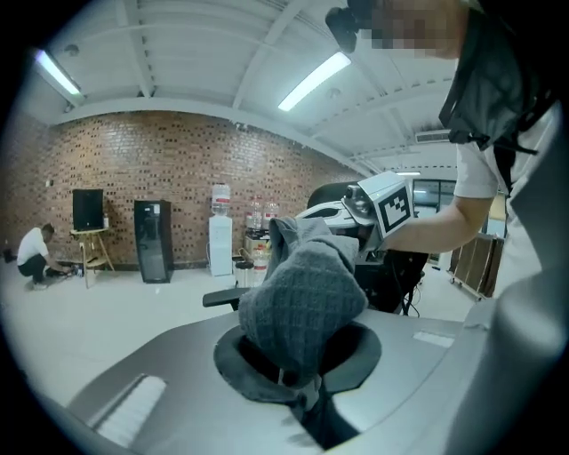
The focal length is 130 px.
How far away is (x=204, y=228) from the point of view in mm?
1845

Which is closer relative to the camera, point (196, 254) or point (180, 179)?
point (180, 179)

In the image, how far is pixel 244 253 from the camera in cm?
210.3

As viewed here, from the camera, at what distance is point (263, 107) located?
1.83m

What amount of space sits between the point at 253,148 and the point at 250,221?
1.24 m

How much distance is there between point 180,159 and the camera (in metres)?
1.48

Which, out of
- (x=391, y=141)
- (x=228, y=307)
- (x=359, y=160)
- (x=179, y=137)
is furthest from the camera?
(x=359, y=160)

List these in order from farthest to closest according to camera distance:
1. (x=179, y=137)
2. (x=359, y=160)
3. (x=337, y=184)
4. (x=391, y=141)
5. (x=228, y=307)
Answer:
(x=359, y=160) > (x=391, y=141) > (x=179, y=137) > (x=228, y=307) > (x=337, y=184)

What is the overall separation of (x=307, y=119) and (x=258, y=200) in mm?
1899

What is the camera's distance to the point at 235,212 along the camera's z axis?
2070 mm

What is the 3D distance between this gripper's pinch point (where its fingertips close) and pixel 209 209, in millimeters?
2135

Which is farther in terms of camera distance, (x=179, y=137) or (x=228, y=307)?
(x=179, y=137)

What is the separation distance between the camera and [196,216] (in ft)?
5.76

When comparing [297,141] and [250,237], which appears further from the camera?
[297,141]

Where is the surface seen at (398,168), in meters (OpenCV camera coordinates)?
(3.632, -2.008, 3.449)

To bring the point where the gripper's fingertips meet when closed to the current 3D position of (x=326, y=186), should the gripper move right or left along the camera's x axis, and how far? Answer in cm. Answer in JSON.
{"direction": "right", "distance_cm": 14.7}

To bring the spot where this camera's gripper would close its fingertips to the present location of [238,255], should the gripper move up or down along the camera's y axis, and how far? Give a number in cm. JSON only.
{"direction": "down", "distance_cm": 37.9}

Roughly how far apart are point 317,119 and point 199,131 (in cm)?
211.3

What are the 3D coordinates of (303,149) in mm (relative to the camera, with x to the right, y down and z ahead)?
(321, -1658, 2543)

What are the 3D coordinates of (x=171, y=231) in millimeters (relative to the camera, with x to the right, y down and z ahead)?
(-1681, 32, 1572)

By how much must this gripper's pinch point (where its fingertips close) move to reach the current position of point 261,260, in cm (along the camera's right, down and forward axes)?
(-37.2, 38.4, 170.0)

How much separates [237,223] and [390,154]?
3718 mm

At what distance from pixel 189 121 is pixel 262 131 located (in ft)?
3.94

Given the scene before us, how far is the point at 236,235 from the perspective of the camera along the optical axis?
84.08 inches

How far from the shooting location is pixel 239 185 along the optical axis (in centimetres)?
202.5

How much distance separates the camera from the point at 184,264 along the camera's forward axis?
1718 millimetres

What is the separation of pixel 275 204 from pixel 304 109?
1813 mm
